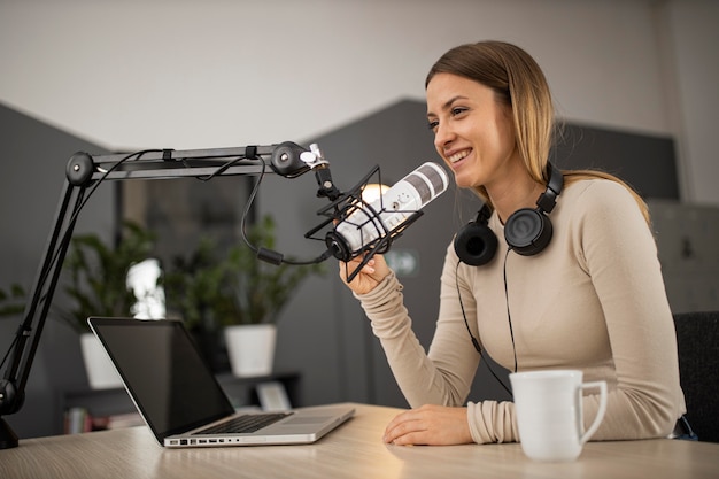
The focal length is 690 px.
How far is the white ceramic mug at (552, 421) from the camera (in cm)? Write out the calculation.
Opposite edges: (514, 407), (606, 407)
Actual span ≈ 10.4 cm
Apparent span = 606 − 514 = 92 px
Depth = focal length × actual span / apparent span = 690 × 10.4 / 92 = 78.0 cm
